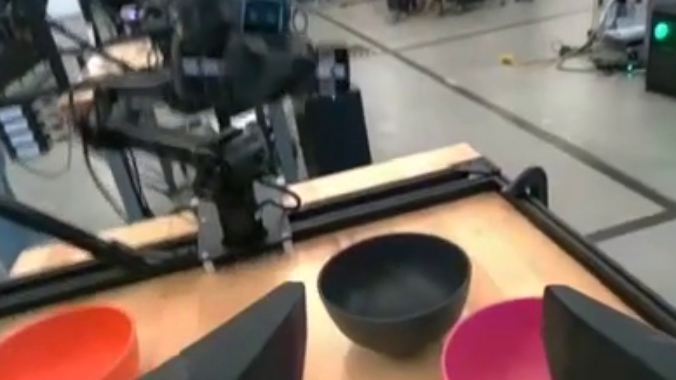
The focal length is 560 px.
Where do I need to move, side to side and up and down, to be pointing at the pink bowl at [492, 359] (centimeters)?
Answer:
Needs 9.0 cm right and 22.5 cm down to point at the pink bowl.
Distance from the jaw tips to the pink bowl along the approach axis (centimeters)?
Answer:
Roughly 31.3 cm.
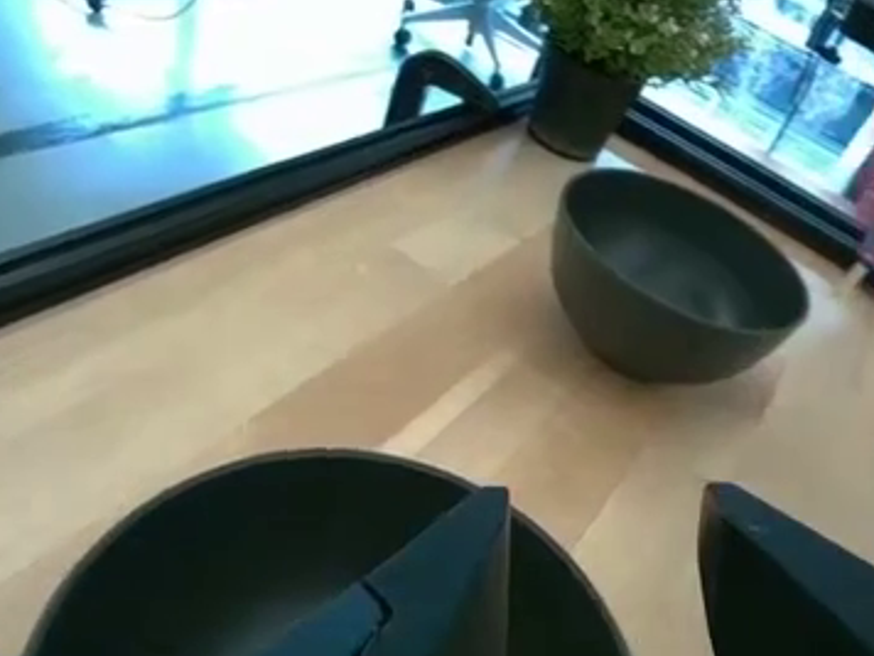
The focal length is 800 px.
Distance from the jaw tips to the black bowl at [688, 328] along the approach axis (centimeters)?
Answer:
Roughly 28.1 cm.
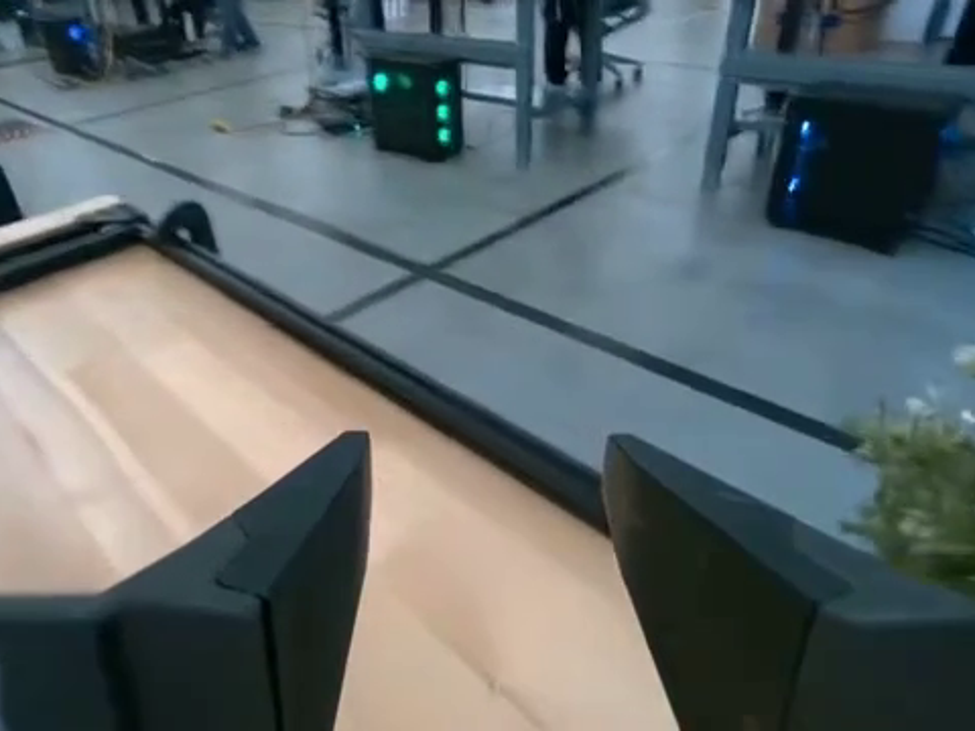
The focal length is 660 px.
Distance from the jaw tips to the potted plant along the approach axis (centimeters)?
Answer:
Roughly 2.1 cm.
